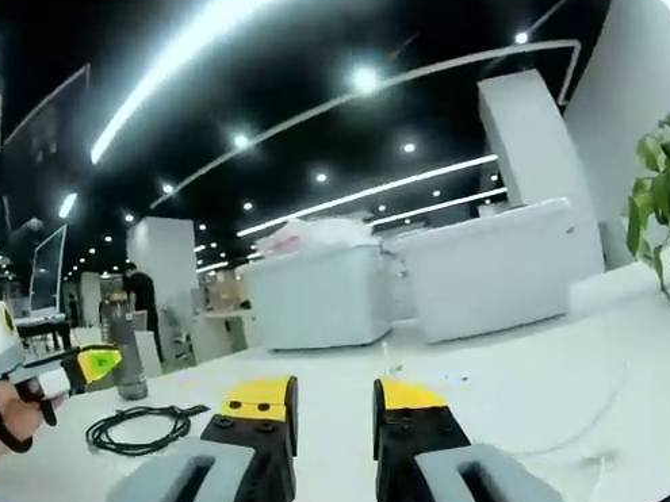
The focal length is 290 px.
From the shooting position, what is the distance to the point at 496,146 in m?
2.67

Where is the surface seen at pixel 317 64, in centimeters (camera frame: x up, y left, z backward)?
(180.6, 18.4, -235.0)

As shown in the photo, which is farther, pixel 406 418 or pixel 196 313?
pixel 196 313

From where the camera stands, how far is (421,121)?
137.64 inches

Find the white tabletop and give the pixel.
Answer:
(655, 389)

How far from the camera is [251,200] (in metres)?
5.20

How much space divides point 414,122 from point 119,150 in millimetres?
4027

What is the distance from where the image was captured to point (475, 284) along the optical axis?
0.53 meters

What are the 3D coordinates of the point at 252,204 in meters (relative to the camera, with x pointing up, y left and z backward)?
(0.892, 1.619, -5.405)

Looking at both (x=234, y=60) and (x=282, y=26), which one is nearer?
(x=282, y=26)

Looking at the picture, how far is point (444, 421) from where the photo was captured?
0.230 ft

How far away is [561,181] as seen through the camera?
6.514 feet

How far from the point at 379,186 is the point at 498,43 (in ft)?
11.06

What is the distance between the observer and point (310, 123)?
3.35m

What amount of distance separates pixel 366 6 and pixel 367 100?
1.37 m

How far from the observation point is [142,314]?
3103mm

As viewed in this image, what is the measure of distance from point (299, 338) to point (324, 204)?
476.4 cm

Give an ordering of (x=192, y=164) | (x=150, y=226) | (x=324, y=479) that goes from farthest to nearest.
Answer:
(x=150, y=226), (x=192, y=164), (x=324, y=479)
